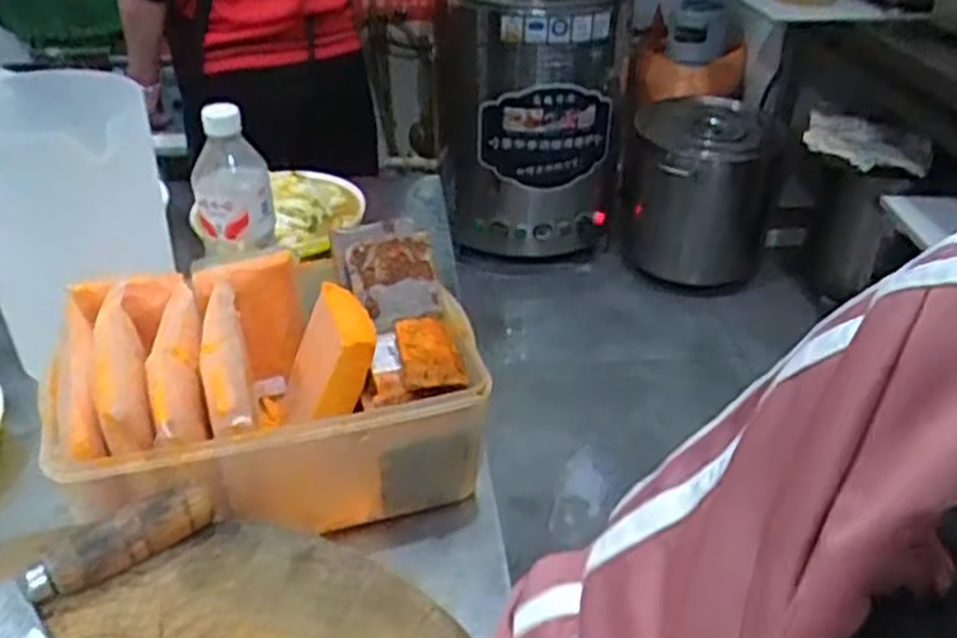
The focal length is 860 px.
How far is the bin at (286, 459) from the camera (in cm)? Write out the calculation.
Edge pixels: (39, 456), (489, 396)
True span ≈ 36.1 cm
Apparent span = √((489 − 39)² + (456 − 396)²) = 454 px
Depth = focal length × true span / apparent span = 860 × 36.1 / 454 = 68.4 cm
